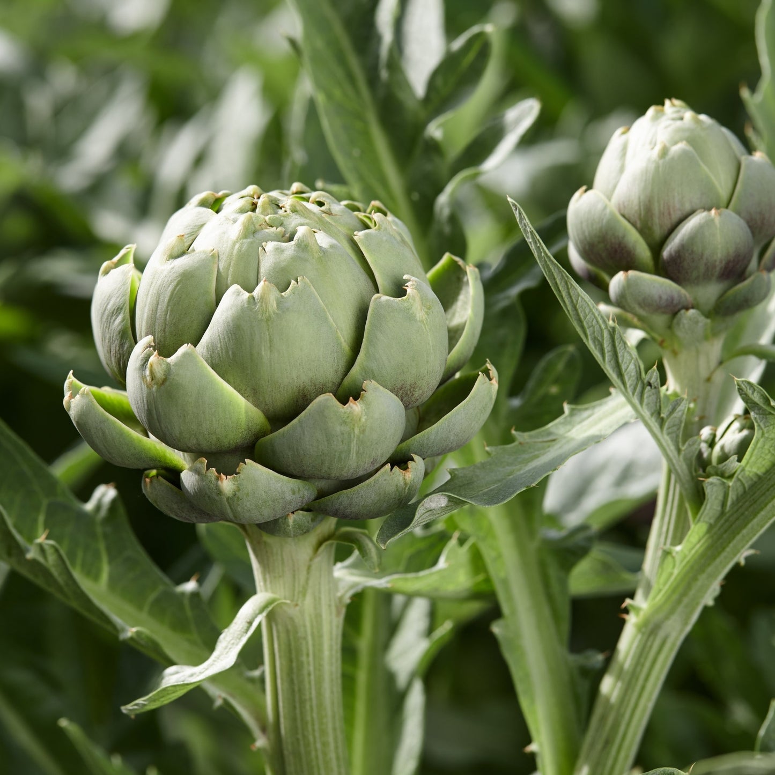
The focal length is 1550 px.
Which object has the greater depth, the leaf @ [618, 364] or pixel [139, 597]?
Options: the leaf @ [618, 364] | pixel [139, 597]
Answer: pixel [139, 597]
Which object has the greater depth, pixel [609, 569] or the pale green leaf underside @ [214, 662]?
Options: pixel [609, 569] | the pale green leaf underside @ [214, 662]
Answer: pixel [609, 569]
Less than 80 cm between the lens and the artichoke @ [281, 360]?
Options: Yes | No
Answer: Yes
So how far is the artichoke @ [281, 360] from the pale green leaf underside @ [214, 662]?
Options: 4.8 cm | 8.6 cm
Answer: 8.6 cm
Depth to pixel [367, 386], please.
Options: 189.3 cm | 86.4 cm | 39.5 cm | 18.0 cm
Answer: 39.5 cm
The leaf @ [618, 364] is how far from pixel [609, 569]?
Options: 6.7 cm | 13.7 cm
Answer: 13.7 cm
